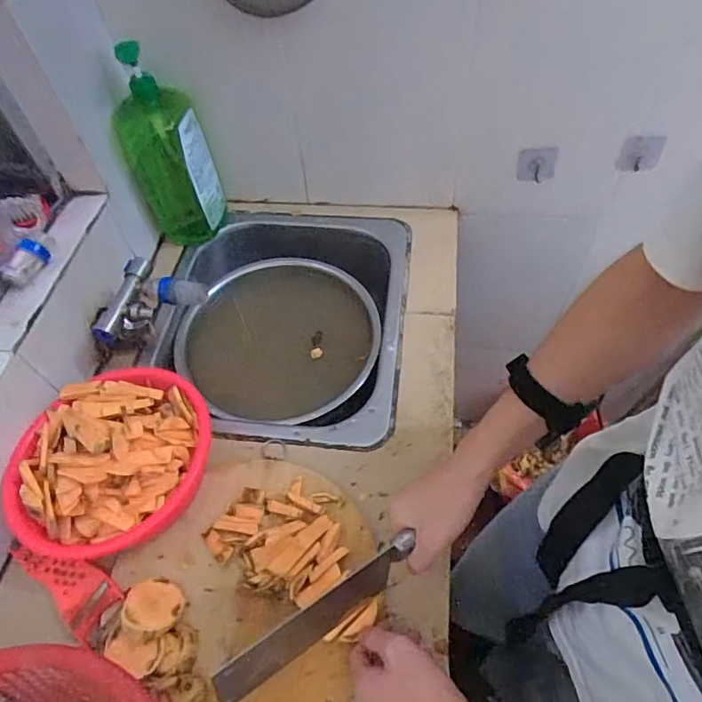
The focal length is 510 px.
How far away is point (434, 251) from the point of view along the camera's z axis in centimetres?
91.5

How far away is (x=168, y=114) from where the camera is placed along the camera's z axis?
2.285ft

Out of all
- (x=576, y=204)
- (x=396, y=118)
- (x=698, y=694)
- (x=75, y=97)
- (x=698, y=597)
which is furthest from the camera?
(x=576, y=204)

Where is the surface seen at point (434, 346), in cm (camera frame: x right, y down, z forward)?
(12.0, -0.7, 74.0)

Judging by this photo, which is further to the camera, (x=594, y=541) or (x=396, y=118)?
(x=396, y=118)

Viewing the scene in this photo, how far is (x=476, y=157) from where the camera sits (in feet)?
2.688

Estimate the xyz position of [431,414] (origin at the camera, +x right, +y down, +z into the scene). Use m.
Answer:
(0.105, 0.083, 0.672)

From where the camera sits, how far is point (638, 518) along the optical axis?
406mm

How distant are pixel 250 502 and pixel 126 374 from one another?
219mm

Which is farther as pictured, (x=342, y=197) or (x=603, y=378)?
(x=342, y=197)

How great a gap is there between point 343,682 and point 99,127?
27.64 inches

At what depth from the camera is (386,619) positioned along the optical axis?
534 mm

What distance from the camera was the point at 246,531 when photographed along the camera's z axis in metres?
0.570

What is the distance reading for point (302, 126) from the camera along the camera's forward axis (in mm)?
773

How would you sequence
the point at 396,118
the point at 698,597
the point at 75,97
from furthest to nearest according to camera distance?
the point at 396,118
the point at 75,97
the point at 698,597

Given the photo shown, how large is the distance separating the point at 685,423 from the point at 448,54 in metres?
0.564

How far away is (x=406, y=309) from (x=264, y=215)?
0.305 meters

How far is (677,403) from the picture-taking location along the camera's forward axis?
13.69 inches

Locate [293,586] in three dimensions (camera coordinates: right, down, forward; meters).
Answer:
(-0.059, 0.244, 0.531)

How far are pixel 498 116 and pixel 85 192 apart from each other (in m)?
0.599

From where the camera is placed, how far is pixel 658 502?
0.346m

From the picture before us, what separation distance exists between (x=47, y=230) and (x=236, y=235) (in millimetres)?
288
